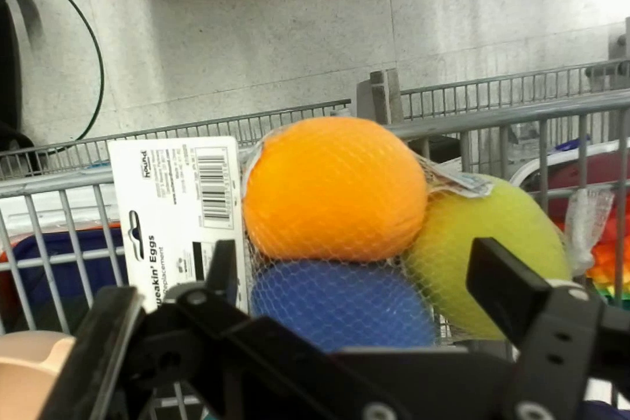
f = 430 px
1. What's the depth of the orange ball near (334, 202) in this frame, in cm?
16.5 centimeters
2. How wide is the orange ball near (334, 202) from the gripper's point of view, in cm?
7.4 centimeters
